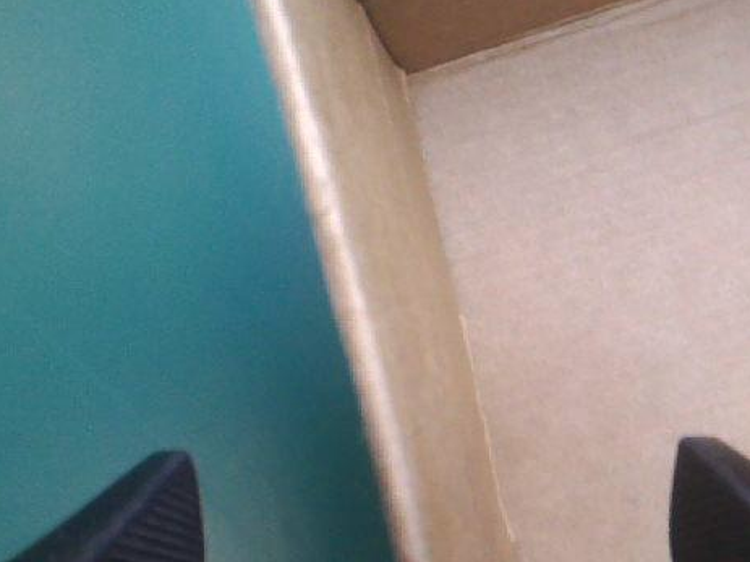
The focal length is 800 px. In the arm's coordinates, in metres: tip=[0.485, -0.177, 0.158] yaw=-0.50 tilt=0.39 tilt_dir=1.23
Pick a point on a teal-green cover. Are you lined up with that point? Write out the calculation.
Teal-green cover: pixel (120, 302)
Where the gripper would land: (452, 425)
Gap right in the image ≈ -0.080 m
Gap up in the image ≈ 0.032 m
Image right, in the arm's axes = (cos(yaw), sin(yaw)) = (cos(-0.50), sin(-0.50)) = (0.878, -0.479)
Image up, in the arm's axes = (-sin(yaw), cos(yaw)) = (0.479, 0.878)
Move = gap right × image right + gap up × image up = -0.080 × (0.878, -0.479) + 0.032 × (0.479, 0.878) = (-0.055, 0.066) m
Target = tip + move = (0.485, -0.177) + (-0.055, 0.066) = (0.430, -0.111) m
Distance to move = √((-0.055)² + 0.066²) = 0.086 m
Lined up (within 0.02 m)? 0.086 ≥ 0.02, so no
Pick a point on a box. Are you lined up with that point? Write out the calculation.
Box: pixel (629, 183)
Where the gripper would land: (452, 425)
Gap right in the image ≈ 0.043 m
Gap up in the image ≈ 0.057 m
Image right, in the arm's axes = (cos(yaw), sin(yaw)) = (cos(-0.50), sin(-0.50)) = (0.878, -0.479)
Image up, in the arm's axes = (-sin(yaw), cos(yaw)) = (0.479, 0.878)
Move = gap right × image right + gap up × image up = 0.043 × (0.878, -0.479) + 0.057 × (0.479, 0.878) = (0.065, 0.029) m
Target = tip + move = (0.485, -0.177) + (0.065, 0.029) = (0.550, -0.148) m
Distance to move = √(0.065² + 0.029²) = 0.071 m
Lined up (within 0.02 m)? 0.071 ≥ 0.02, so no
